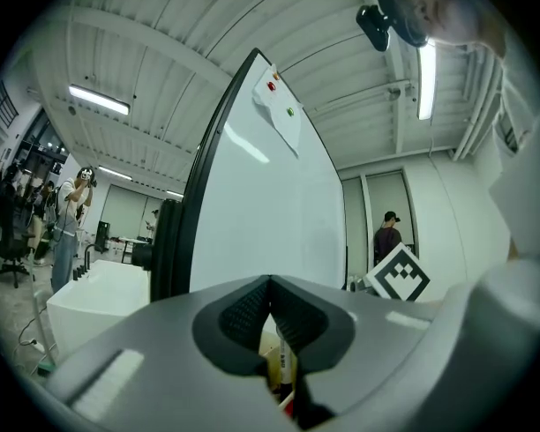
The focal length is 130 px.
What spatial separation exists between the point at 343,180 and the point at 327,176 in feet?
7.206

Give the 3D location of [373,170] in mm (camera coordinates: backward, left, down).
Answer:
(-2037, -1937, -844)

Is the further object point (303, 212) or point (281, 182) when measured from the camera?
point (303, 212)

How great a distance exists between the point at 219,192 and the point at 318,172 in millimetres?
464

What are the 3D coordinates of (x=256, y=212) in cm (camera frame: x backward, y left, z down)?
(-21.1, 2.2, -0.6)

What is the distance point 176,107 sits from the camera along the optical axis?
136.1 cm

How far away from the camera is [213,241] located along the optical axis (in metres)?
0.148

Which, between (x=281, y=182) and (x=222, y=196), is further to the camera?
(x=281, y=182)

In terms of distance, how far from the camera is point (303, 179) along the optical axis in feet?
1.224

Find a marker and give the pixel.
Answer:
[285, 362]

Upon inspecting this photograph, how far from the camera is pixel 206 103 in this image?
4.526ft

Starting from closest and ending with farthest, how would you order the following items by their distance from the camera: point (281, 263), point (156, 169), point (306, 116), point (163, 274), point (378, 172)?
1. point (163, 274)
2. point (281, 263)
3. point (306, 116)
4. point (378, 172)
5. point (156, 169)

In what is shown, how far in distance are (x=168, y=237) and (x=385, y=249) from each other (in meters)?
2.507

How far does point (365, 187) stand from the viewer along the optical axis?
2.090 meters

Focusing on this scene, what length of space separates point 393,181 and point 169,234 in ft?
9.763

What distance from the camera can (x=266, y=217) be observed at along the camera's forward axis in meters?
0.229

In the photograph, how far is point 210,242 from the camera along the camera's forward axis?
145 mm

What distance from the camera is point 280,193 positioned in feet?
0.886
